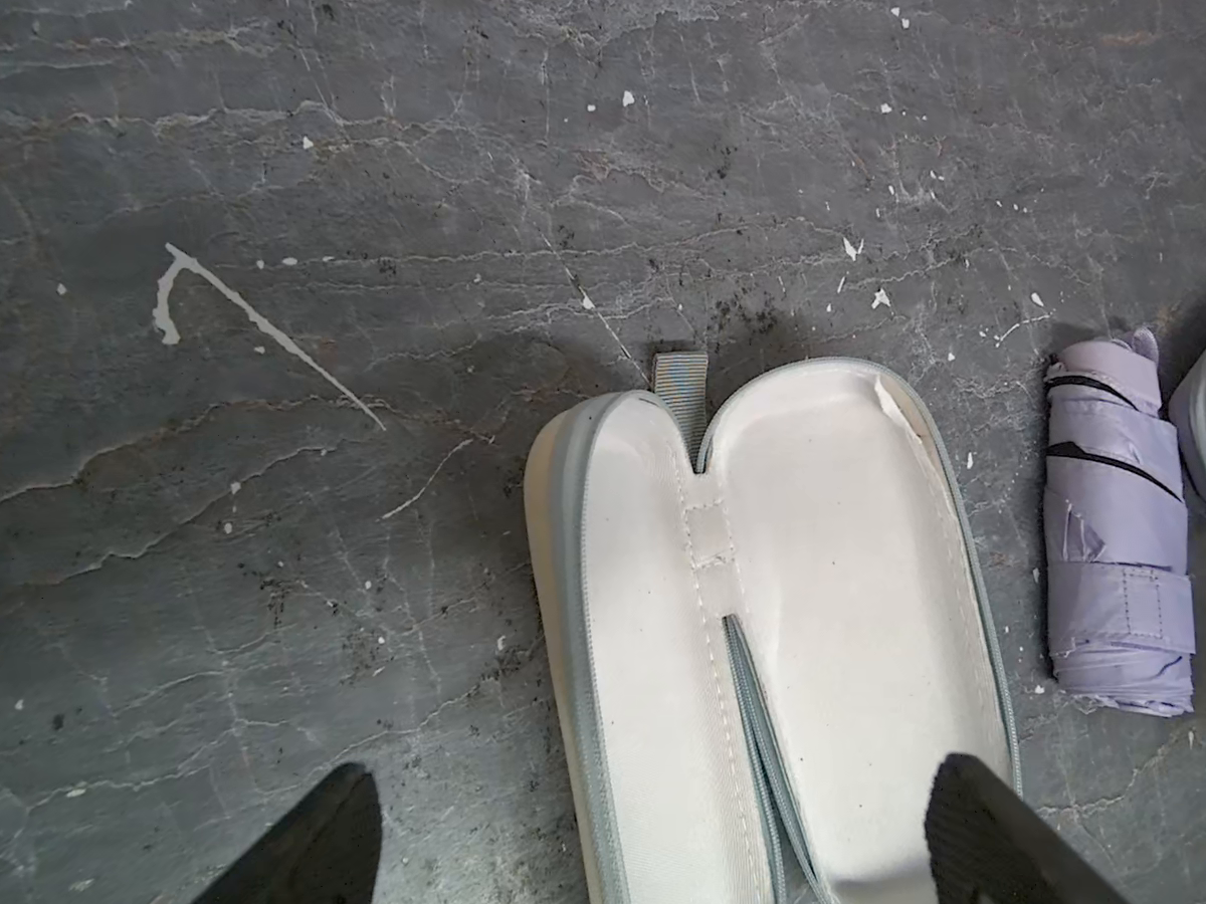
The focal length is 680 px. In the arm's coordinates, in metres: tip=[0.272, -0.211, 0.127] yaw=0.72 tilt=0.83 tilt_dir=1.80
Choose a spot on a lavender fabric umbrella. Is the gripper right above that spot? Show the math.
Lavender fabric umbrella: pixel (1116, 504)
Where the gripper would land: (471, 702)
Gap right in the image ≈ 0.271 m
Gap up in the image ≈ 0.066 m
Image right, in the arm's axes = (cos(yaw), sin(yaw)) = (cos(0.72), sin(0.72)) = (0.752, 0.659)
Image up, in the arm's axes = (-sin(yaw), cos(yaw)) = (-0.659, 0.752)
Move = gap right · image right + gap up · image up = 0.271 · (0.752, 0.659) + 0.066 · (-0.659, 0.752) = (0.160, 0.228) m
Target = tip + move = (0.272, -0.211) + (0.160, 0.228) = (0.432, 0.017) m
Length of the move = √(0.160² + 0.228²) = 0.279 m
Lined up (within 0.02 m)? 0.279 ≥ 0.02, so no
